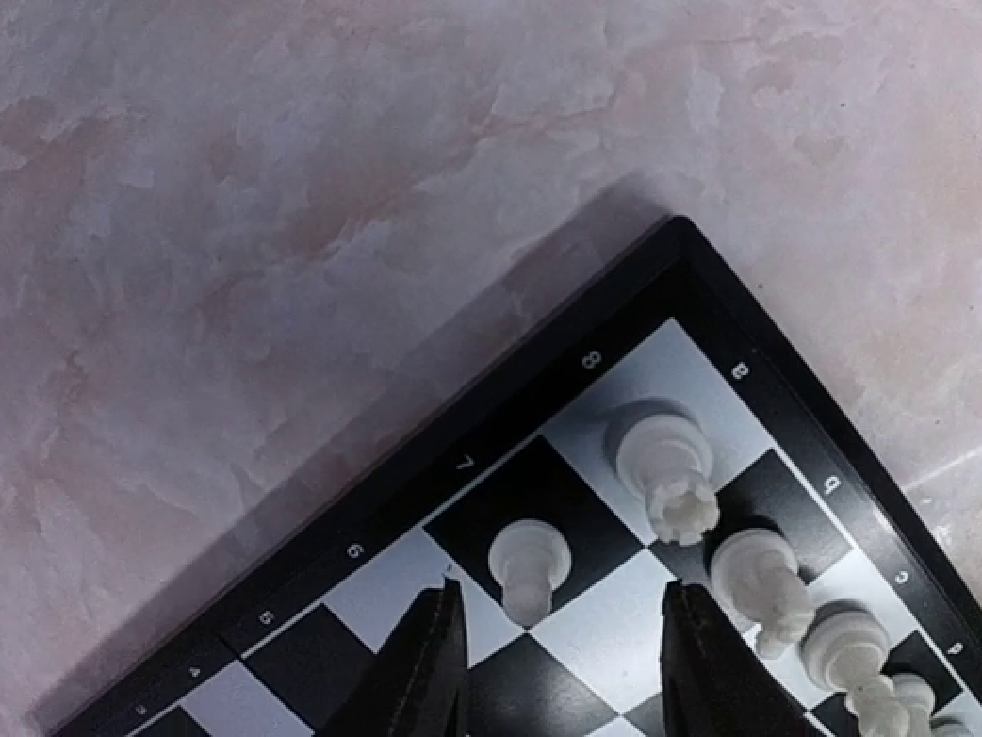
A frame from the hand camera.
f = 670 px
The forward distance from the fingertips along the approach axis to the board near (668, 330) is 4 cm.
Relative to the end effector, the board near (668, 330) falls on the right.
